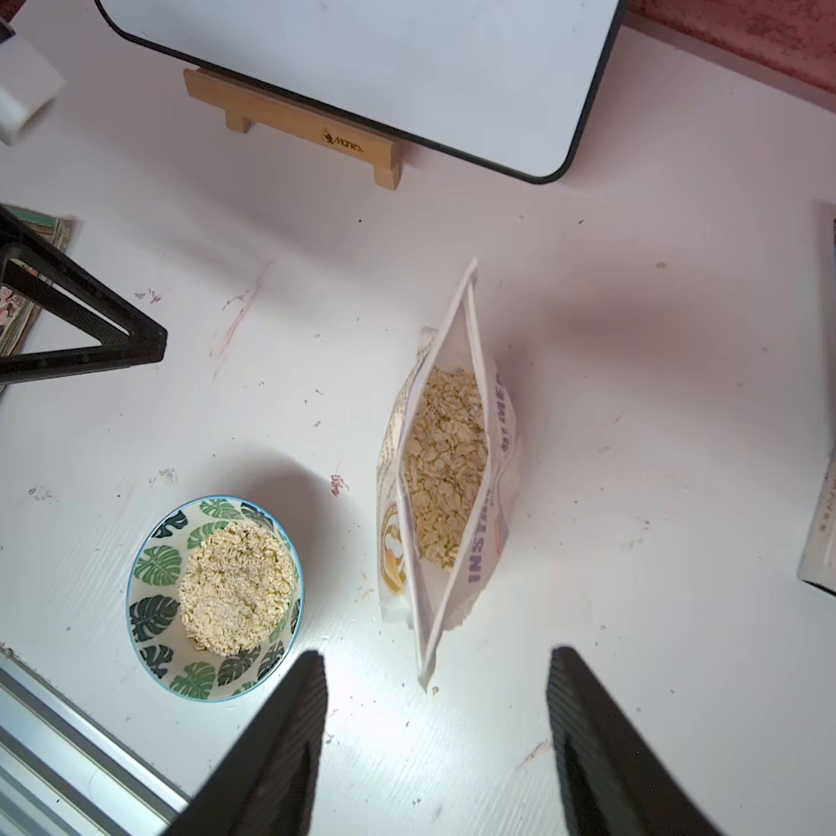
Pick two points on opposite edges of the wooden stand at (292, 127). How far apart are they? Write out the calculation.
Actual size ≈ 19.6 cm
Edge pixels: (187, 88), (400, 167)
Size in pixels = √((400 − 187)² + (167 − 88)²) = 227 px
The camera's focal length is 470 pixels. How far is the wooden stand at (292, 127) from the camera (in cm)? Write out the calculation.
Distance from the camera = focal length × actual size / size in pixels = 470 × 19.6 / 227 = 40.6 cm
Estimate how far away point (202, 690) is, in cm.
30.6
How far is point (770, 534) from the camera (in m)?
0.348
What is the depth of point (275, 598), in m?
0.342
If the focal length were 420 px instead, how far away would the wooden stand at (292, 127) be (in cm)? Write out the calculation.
Distance from the camera = focal length × actual size / size in pixels = 420 × 19.6 / 227 = 36.3 cm
